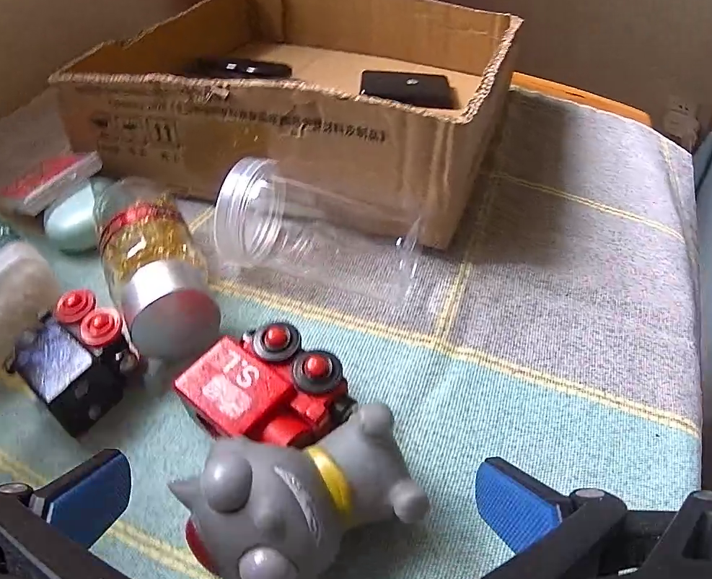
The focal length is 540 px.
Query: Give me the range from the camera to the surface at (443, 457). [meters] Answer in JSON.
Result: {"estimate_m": 0.197}
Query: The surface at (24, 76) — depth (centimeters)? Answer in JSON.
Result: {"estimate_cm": 44.3}
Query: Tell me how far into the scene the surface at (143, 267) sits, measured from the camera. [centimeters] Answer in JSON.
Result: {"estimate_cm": 20.6}
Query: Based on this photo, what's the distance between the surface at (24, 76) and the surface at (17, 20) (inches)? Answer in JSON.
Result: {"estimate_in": 2.5}
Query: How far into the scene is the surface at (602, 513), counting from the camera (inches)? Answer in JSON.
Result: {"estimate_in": 3.2}
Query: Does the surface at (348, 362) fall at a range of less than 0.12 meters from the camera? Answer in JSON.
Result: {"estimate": false}
